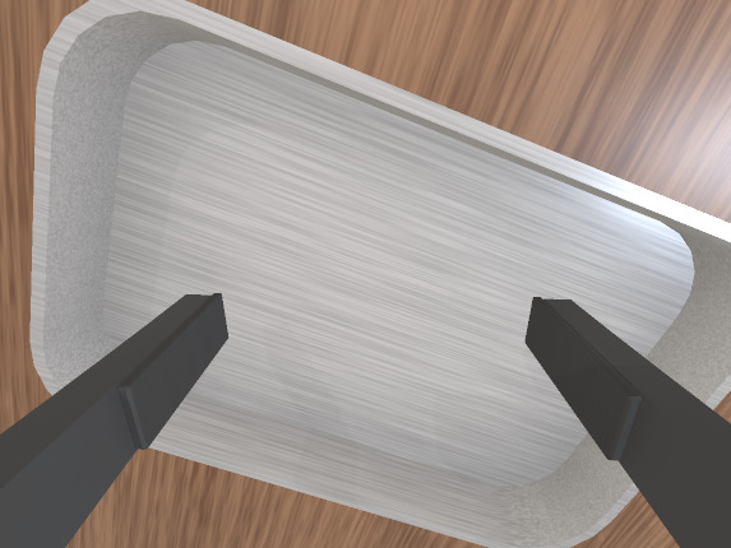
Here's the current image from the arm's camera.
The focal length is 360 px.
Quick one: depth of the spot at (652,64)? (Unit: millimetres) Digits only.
97
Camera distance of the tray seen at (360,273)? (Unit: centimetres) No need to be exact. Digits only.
12
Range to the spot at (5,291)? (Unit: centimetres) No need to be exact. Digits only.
13
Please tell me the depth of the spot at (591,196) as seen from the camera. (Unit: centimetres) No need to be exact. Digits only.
11
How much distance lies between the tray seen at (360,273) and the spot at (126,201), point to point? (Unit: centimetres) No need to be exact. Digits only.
8
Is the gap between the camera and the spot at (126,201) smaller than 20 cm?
yes
